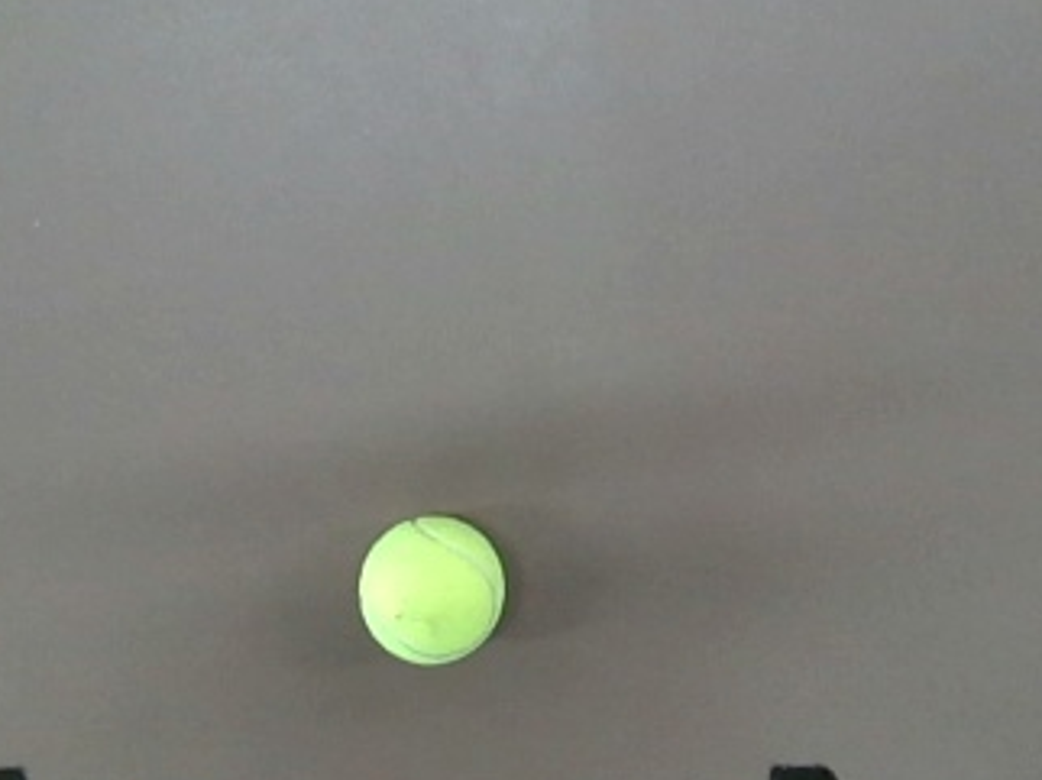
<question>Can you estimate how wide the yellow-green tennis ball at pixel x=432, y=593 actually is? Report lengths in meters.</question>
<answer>0.063 m</answer>
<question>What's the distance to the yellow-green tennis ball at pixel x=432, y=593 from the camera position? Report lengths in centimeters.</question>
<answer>54.8 cm</answer>
